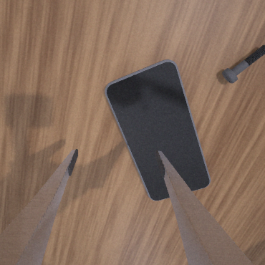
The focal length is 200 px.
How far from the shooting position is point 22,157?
0.244 meters

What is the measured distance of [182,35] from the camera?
0.200 m

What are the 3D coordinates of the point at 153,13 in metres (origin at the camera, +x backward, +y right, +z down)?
(-0.191, 0.019, -0.111)

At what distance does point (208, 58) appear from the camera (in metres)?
0.209

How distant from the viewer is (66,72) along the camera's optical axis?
0.208 m

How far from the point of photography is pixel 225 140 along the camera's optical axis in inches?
9.59

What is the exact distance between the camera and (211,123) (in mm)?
235

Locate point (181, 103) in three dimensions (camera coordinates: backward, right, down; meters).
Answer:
(-0.217, 0.049, -0.030)

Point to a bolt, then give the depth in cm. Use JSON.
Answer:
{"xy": [243, 64], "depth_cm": 20.2}

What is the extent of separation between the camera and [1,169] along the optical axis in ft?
0.821

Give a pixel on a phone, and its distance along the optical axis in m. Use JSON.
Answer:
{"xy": [158, 126], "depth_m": 0.225}

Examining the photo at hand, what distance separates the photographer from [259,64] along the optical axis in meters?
0.213
